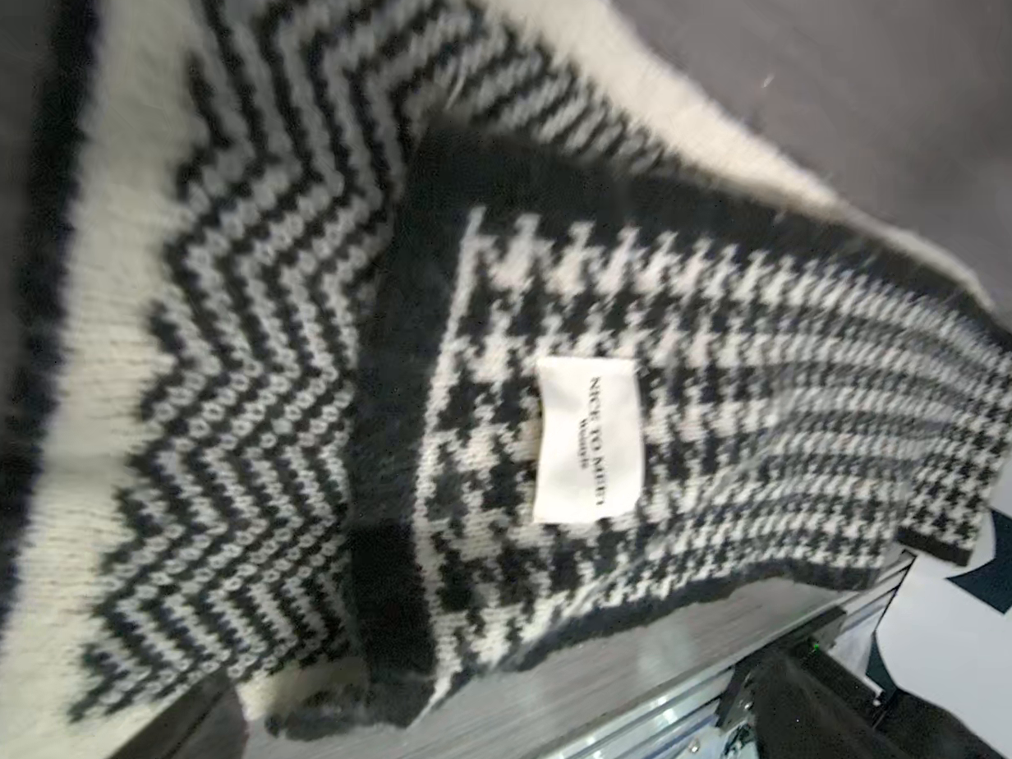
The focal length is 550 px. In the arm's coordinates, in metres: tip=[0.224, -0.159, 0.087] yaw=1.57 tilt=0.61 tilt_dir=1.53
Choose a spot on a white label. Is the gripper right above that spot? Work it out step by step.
White label: pixel (590, 459)
Spot straight below the gripper: (328, 485)
Offset right in the picture ≈ 0.077 m
Offset up in the picture ≈ -0.010 m (measured parallel to the ground, though from here the point appears above the landing spot)
Picture right, in the arm's axes = (cos(yaw), sin(yaw)) = (cos(1.57), sin(1.57)) = (0.001, 1.000)
Picture up, in the arm's axes = (-sin(yaw), cos(yaw)) = (-1.000, 0.001)
Move = offset right × picture right + offset up × picture up = 0.077 × (0.001, 1.000) + (-0.010) × (-1.000, 0.001) = (0.010, 0.077) m
Goal = tip + move = (0.224, -0.159) + (0.010, 0.077) = (0.234, -0.082) m
Length of the move = √(0.010² + 0.077²) = 0.078 m
Lined up (within 0.02 m)? 0.078 ≥ 0.02, so no
